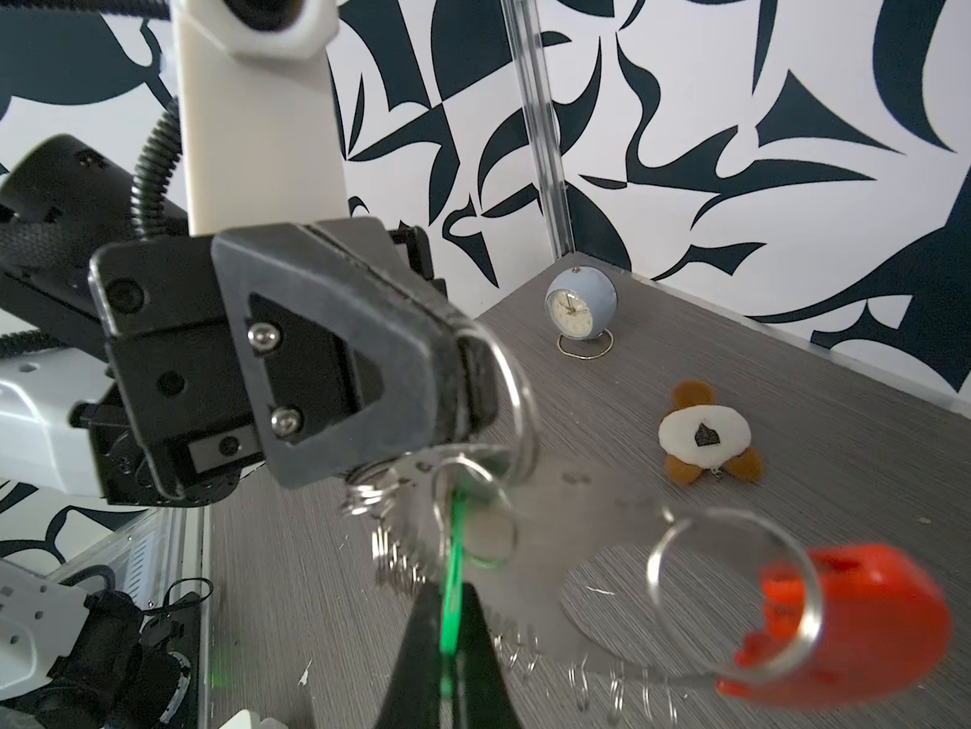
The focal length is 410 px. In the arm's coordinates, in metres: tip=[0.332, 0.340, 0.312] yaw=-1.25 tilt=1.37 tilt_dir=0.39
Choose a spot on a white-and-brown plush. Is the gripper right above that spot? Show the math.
White-and-brown plush: at (707, 443)
Spot straight below the gripper: below the image
Offset right in the image ≈ 0.164 m
Offset up in the image ≈ 0.210 m
Image right, in the arm's axes = (cos(yaw), sin(yaw)) = (cos(-1.25), sin(-1.25)) = (0.315, -0.949)
Image up, in the arm's axes = (-sin(yaw), cos(yaw)) = (0.949, 0.315)
Move = offset right × image right + offset up × image up = 0.164 × (0.315, -0.949) + 0.210 × (0.949, 0.315) = (0.251, -0.089) m
Target = tip + move = (0.332, 0.340) + (0.251, -0.089) = (0.583, 0.251) m
Distance to move = √(0.251² + (-0.089)²) = 0.266 m
Lined up (within 0.02 m)? 0.266 ≥ 0.02, so no
